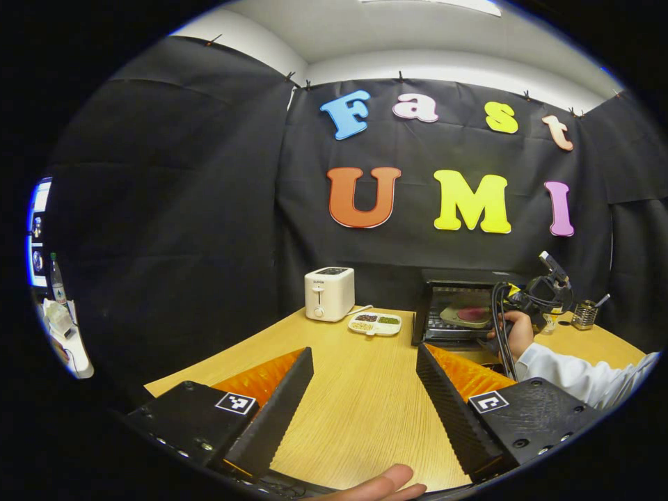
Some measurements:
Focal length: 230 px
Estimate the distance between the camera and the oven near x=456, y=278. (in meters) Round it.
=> Roughly 0.45 m.
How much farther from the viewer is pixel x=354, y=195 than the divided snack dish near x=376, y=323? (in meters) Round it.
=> Roughly 0.31 m.
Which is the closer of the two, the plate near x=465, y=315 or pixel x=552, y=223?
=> The plate near x=465, y=315.
